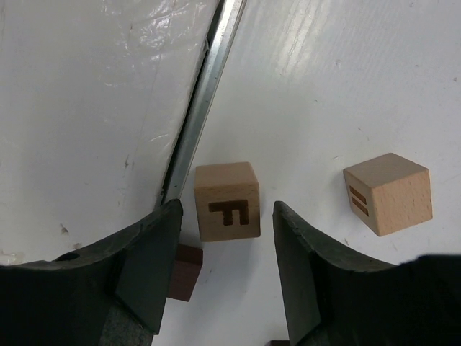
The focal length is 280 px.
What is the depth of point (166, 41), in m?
0.129
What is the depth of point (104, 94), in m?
0.135
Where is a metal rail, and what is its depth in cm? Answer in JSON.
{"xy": [205, 87], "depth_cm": 14.2}
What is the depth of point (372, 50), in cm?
14.3
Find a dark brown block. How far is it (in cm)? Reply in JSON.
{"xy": [186, 271], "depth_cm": 16.2}
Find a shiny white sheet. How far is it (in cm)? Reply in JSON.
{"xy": [87, 108], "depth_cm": 13.6}
